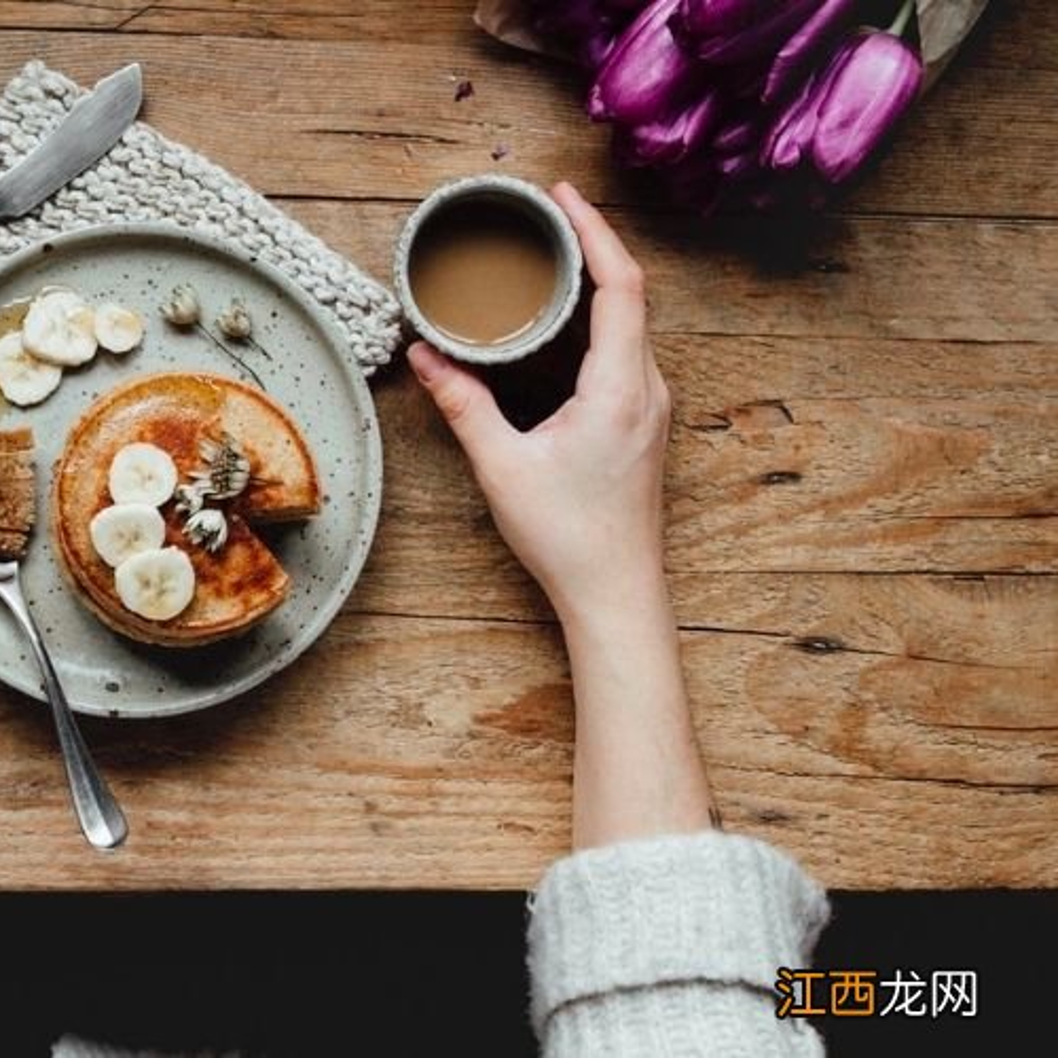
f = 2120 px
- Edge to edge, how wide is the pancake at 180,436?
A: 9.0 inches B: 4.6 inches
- B: 4.6 inches
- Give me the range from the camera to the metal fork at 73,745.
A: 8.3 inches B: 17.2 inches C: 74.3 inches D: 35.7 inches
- D: 35.7 inches
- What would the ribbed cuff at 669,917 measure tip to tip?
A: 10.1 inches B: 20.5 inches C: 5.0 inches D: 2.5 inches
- C: 5.0 inches
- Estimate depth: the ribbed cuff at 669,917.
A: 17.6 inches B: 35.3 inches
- B: 35.3 inches
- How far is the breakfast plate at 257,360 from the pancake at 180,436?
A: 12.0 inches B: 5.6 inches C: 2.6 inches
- C: 2.6 inches
